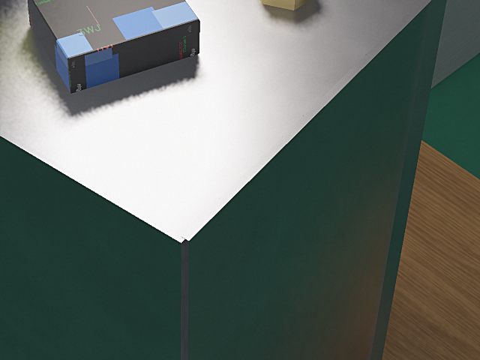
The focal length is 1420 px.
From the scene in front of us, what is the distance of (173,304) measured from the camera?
0.846 m

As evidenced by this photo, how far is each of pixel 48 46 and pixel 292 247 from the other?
0.210 meters

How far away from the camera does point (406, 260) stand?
1653 millimetres

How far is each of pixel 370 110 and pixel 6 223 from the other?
0.829ft

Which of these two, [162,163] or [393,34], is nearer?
[162,163]

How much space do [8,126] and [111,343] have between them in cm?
16.6

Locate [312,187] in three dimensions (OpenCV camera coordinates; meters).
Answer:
(0.047, 0.005, 0.926)

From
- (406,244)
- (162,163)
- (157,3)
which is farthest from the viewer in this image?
(406,244)

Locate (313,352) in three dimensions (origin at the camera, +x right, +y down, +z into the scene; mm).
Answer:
(57, 133, 1098)

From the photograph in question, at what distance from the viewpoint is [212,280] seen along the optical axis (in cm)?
85.7

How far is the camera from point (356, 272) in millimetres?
1096

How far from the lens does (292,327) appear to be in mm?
1026

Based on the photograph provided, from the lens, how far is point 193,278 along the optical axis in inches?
32.69

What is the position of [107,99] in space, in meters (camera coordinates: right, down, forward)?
(-0.082, -0.050, 0.876)

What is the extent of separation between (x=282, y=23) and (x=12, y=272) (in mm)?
246

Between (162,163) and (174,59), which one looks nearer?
(162,163)

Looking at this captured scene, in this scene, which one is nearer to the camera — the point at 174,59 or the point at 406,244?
the point at 174,59

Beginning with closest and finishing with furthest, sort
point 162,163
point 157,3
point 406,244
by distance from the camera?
point 162,163 → point 157,3 → point 406,244

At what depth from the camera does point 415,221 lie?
1.695 m

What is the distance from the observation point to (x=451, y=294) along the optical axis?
1622mm

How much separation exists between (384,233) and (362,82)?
0.738 feet

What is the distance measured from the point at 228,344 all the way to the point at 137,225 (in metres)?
0.151

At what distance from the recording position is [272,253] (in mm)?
921
